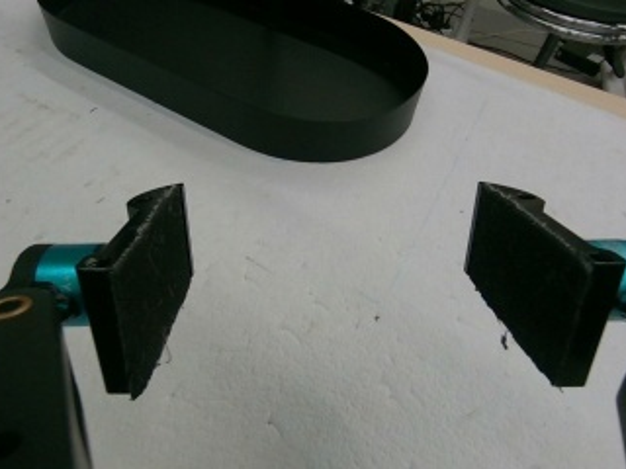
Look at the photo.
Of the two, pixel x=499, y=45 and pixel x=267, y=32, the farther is pixel x=499, y=45.
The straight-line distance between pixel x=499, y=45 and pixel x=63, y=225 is eighty inches.
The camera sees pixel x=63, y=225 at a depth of eight inches.
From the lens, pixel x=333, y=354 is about seven inches away.
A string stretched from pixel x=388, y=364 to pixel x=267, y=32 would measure eleven inches.
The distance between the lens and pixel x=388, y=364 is seven inches.
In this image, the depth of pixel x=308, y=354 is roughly seven inches.
